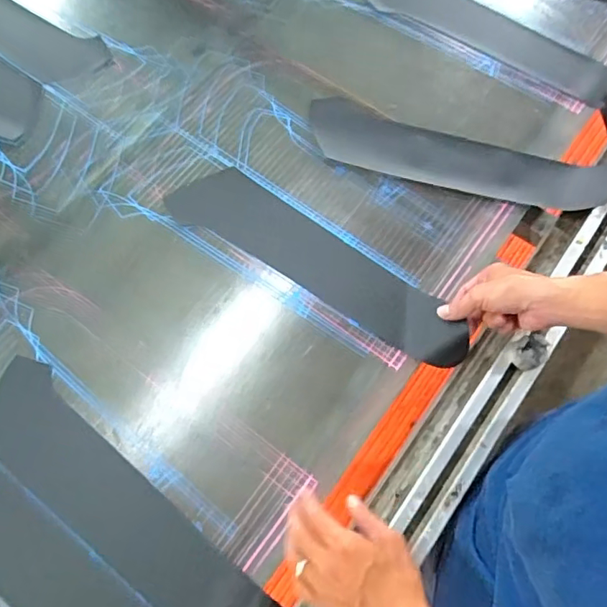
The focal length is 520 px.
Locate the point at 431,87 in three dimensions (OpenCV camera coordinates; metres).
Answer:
(0.197, -0.332, 0.813)

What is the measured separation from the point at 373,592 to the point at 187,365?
34.5 cm

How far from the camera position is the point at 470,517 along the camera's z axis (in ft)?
1.80

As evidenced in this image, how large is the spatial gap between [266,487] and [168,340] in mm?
227

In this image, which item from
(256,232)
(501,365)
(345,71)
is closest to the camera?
(501,365)

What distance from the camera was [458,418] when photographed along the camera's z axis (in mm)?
616

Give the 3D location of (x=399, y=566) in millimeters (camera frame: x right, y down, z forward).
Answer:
(90, 245, 481)

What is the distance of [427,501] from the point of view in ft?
1.95

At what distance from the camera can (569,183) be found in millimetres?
728

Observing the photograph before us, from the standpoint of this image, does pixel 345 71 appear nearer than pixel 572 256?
No

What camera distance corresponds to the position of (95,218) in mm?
747

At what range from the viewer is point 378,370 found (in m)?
0.67

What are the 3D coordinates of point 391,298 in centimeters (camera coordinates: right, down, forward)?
(11.9, -0.6, 70.1)

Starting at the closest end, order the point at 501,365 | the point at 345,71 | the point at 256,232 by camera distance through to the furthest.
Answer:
the point at 501,365
the point at 256,232
the point at 345,71

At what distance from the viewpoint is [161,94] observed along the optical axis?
84.5 cm

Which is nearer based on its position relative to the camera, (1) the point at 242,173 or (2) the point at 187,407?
(2) the point at 187,407

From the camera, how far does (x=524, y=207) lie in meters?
0.74

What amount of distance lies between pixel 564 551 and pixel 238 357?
0.44 m

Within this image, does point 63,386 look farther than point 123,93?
No

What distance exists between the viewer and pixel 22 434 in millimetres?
639

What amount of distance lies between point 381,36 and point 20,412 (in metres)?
0.78

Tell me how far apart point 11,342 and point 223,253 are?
0.30 meters

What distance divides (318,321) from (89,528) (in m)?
0.37
